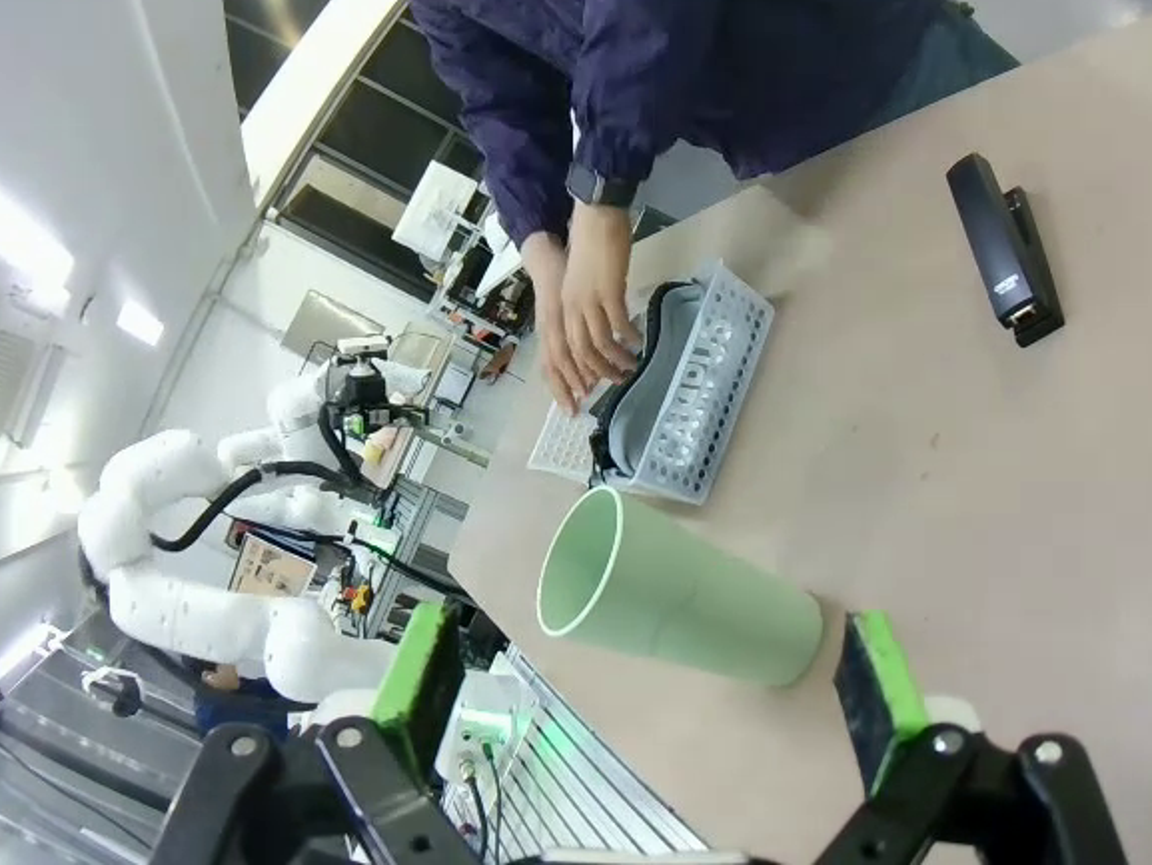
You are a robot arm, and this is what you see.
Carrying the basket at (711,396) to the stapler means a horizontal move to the right in the frame.
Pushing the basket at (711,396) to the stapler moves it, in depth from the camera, closer
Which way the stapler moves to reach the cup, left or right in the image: left.
